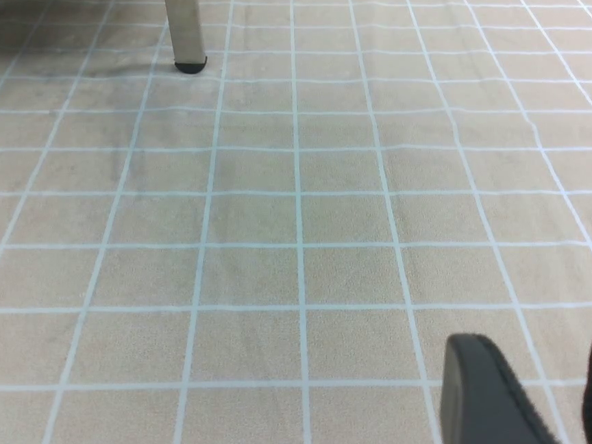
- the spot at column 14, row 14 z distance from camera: 49 cm
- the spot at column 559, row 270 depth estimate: 31 cm
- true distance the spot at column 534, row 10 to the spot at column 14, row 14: 42 cm
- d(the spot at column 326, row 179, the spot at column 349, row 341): 11 cm
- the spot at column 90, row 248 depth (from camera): 31 cm
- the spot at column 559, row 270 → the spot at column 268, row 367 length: 15 cm
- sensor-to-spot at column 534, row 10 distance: 51 cm
